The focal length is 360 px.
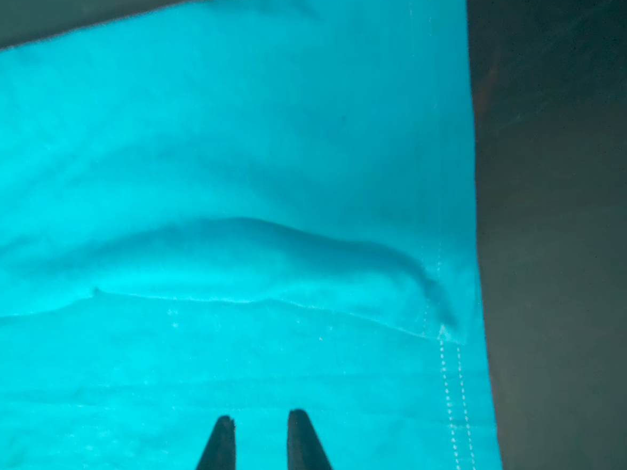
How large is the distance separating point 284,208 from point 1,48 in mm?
155

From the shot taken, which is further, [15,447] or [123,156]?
[15,447]

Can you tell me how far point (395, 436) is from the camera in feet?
0.559

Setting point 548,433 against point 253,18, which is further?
point 548,433

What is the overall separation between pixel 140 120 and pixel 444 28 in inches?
5.10

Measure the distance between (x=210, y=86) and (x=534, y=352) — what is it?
0.171 m

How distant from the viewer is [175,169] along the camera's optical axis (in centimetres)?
15.2

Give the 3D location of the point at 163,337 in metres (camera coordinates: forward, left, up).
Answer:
(0.165, 0.074, -0.047)

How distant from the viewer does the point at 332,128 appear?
153 mm

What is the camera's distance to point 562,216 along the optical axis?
0.159 meters

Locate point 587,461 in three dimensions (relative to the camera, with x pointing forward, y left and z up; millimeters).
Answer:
(171, -110, -88)

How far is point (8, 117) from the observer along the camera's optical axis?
150mm

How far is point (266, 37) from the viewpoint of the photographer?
0.148 meters

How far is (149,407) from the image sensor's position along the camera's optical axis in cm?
17.1

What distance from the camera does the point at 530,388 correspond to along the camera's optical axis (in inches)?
6.60

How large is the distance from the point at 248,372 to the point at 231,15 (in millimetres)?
149

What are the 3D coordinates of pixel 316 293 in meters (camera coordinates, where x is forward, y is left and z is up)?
(0.160, 0.000, -0.023)

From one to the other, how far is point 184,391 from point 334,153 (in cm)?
12.8

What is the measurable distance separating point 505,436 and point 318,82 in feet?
0.529

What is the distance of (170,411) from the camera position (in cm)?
17.1

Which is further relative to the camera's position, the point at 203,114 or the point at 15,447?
the point at 15,447
